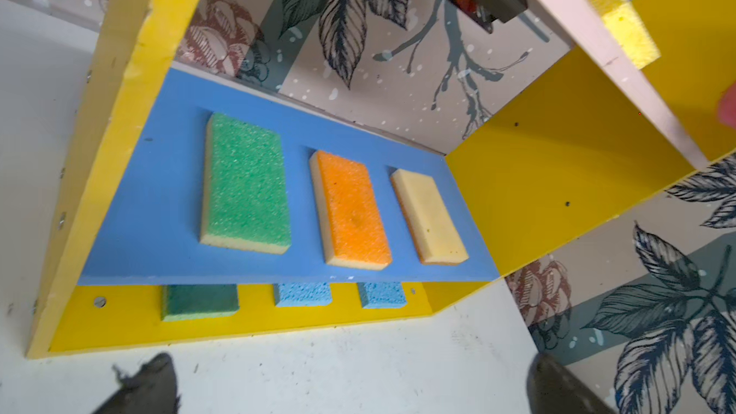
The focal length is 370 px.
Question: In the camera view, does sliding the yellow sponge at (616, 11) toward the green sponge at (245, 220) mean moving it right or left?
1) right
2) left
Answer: 2

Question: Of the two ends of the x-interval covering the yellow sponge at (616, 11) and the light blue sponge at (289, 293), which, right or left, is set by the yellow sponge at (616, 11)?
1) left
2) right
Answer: 2

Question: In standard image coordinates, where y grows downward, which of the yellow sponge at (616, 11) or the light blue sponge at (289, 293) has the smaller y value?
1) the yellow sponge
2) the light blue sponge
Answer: 1

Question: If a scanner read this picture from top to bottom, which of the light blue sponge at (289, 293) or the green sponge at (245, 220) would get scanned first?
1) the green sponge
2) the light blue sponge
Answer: 1

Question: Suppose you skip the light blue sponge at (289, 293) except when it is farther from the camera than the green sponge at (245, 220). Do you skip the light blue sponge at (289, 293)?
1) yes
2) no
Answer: 2

